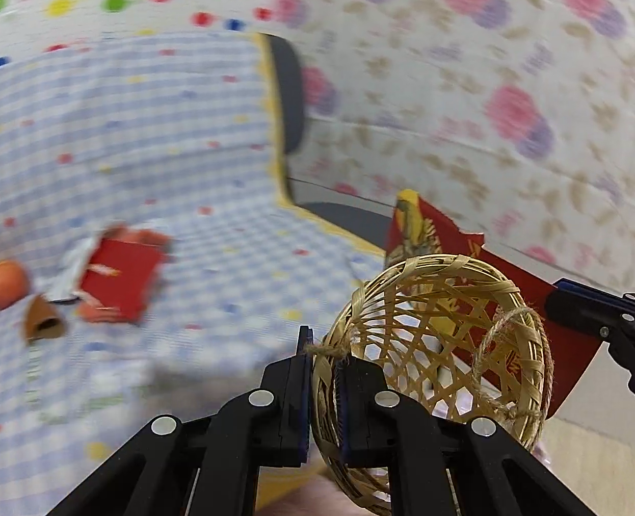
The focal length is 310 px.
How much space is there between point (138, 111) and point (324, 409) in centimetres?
48.6

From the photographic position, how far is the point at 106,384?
185 millimetres

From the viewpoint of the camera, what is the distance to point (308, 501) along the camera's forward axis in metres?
0.24

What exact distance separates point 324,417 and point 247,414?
25 millimetres

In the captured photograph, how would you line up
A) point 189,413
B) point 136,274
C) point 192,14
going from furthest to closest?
point 192,14 → point 136,274 → point 189,413

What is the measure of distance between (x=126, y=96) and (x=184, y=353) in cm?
39.0

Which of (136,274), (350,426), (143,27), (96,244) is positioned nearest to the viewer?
(350,426)

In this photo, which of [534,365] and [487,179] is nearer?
[534,365]

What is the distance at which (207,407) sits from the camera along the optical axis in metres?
0.21

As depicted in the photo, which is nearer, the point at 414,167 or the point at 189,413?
the point at 189,413

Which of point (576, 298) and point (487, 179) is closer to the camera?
point (576, 298)

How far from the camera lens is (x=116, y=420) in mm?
170

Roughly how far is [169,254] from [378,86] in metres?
0.57

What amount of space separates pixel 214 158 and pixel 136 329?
1.088 ft

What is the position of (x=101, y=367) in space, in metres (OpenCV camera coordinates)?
(-0.171, 0.086, 0.194)

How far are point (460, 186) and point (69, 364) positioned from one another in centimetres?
70.8

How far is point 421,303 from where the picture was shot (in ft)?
0.42

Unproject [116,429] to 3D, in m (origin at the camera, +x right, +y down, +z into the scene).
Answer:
(-0.143, 0.121, 0.166)

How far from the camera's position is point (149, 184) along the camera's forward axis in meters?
0.43

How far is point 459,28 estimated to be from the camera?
46.2 centimetres

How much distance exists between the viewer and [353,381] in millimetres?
86

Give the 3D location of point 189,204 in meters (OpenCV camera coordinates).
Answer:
(-0.215, -0.090, 0.492)

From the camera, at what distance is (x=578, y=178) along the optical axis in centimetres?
43.3
